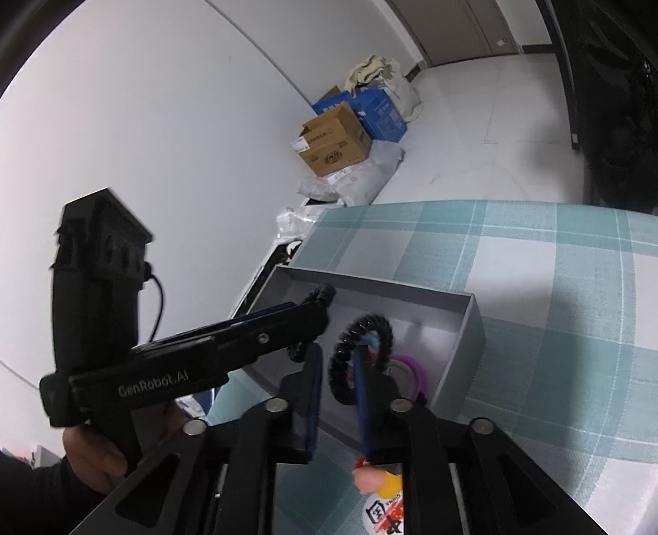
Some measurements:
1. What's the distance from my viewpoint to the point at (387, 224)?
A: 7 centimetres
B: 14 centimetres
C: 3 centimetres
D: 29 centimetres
D
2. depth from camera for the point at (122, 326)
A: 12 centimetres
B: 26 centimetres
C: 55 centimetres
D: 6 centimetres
A
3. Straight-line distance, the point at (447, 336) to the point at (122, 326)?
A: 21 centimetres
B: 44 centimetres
A
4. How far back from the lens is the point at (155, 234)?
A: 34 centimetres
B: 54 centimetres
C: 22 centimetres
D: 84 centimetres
D
